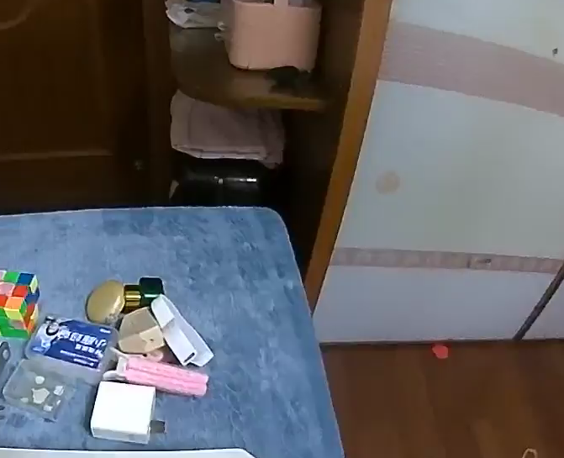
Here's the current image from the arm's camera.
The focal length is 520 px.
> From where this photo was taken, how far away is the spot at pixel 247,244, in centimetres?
About 67.3 centimetres.
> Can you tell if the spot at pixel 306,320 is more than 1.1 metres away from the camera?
no
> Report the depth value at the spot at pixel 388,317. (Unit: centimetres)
Depth: 135.2 centimetres.
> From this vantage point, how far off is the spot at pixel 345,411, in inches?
It's roughly 49.5 inches from the lens.
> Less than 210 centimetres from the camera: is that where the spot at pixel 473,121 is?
yes
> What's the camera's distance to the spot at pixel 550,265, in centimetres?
That's 130.4 centimetres.
